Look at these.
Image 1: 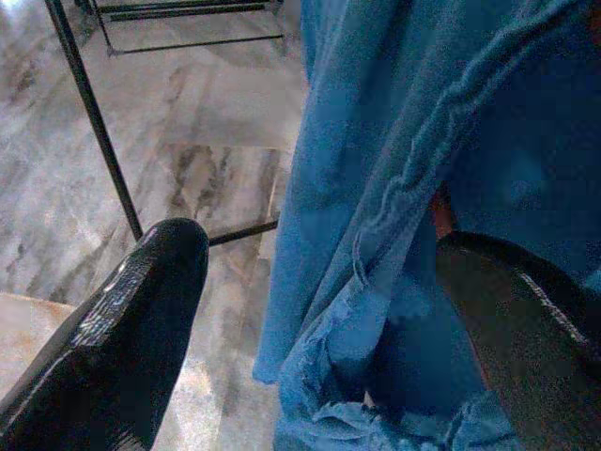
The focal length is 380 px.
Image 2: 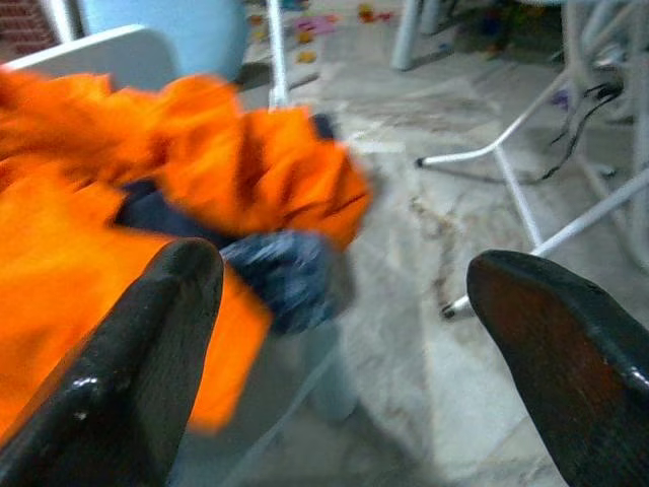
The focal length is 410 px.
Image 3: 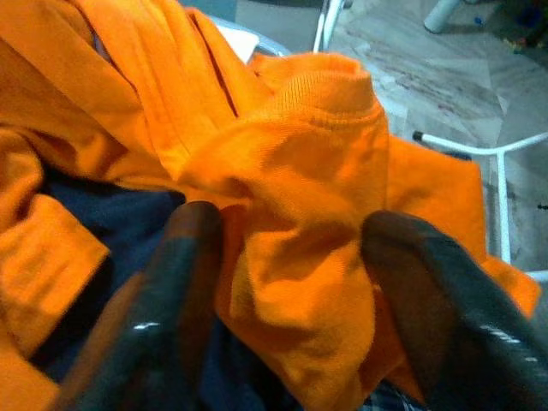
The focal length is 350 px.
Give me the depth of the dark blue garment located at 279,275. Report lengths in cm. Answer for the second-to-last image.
24 centimeters.
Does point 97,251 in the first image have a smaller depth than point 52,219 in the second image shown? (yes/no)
No.
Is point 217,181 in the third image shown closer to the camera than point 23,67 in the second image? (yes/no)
Yes.
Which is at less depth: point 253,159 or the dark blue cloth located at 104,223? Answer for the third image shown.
Point 253,159.
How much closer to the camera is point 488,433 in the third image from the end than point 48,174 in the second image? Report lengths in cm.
16 centimeters.
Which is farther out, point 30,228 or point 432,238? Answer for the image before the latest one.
Point 432,238.
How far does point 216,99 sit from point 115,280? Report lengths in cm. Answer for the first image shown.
97 centimeters.
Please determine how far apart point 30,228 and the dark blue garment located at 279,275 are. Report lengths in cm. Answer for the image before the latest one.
13 centimeters.
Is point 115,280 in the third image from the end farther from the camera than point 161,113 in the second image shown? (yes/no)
No.
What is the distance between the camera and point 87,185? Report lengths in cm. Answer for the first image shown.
81 centimeters.
